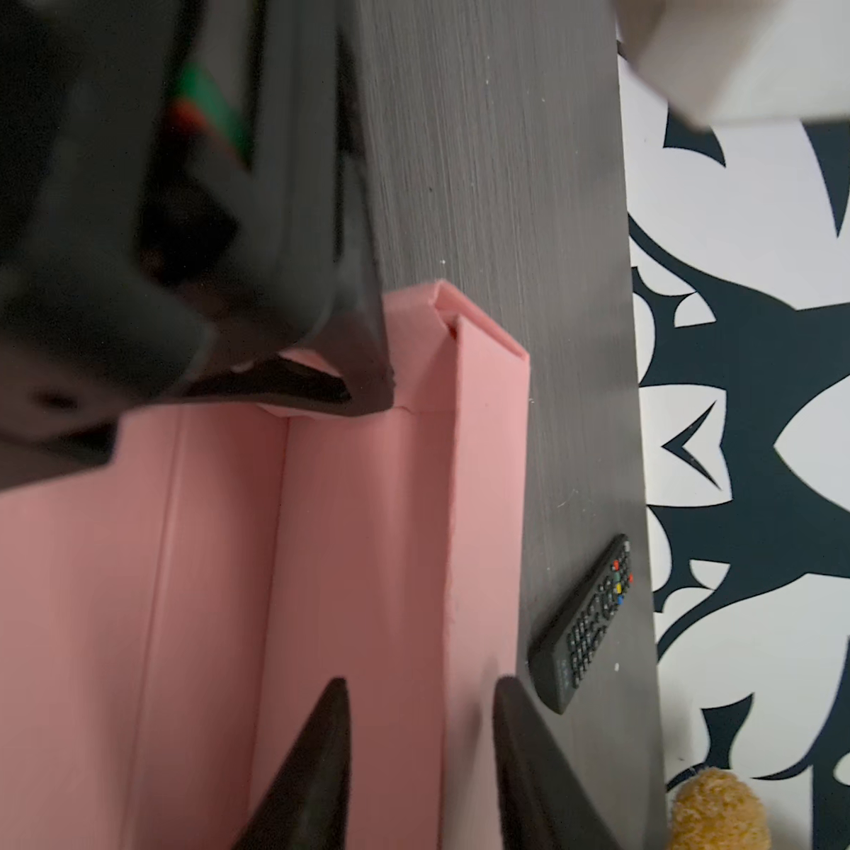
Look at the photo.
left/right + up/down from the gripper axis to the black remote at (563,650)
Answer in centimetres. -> 9.1 cm to the right and 16.9 cm down
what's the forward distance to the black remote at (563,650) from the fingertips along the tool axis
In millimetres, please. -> ~151 mm
